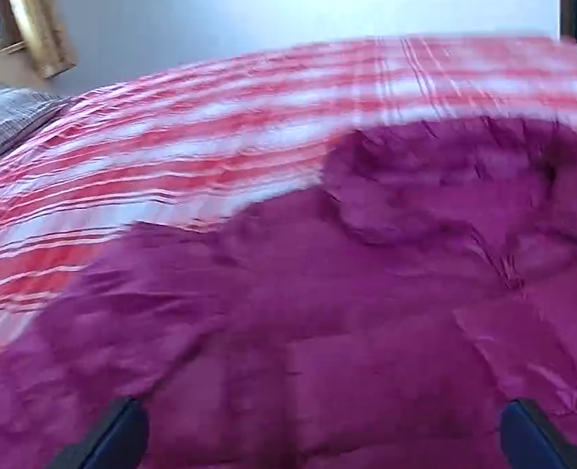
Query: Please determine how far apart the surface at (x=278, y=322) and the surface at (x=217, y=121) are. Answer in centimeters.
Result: It's about 48.5 centimeters.
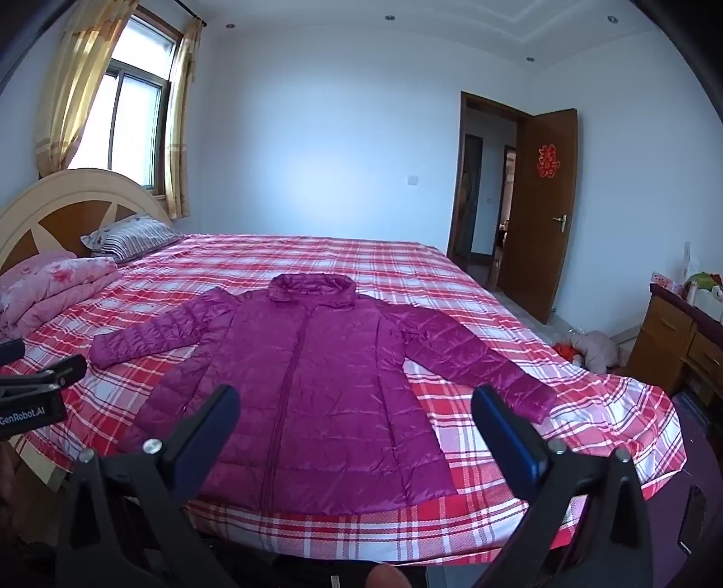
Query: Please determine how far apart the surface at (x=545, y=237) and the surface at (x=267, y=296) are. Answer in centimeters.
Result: It's about 240.3 centimeters.
